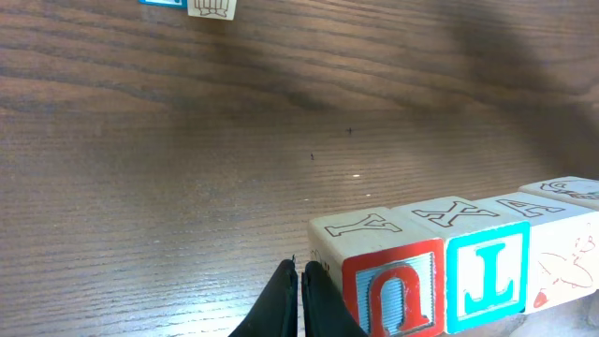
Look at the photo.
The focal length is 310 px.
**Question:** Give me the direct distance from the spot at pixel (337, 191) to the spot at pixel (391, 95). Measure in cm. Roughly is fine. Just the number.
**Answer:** 9

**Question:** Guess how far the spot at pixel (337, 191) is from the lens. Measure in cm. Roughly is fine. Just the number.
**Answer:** 23

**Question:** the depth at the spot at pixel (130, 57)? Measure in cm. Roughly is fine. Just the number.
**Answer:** 19

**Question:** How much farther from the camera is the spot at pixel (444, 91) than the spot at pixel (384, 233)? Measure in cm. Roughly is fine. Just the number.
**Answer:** 18

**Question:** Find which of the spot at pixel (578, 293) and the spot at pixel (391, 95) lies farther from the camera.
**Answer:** spot at pixel (391, 95)

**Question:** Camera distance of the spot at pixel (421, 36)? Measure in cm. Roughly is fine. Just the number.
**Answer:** 27

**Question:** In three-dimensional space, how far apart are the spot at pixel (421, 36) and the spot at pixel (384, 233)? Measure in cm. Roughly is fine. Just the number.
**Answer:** 24

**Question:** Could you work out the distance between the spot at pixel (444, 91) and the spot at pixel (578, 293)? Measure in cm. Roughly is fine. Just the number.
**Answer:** 21

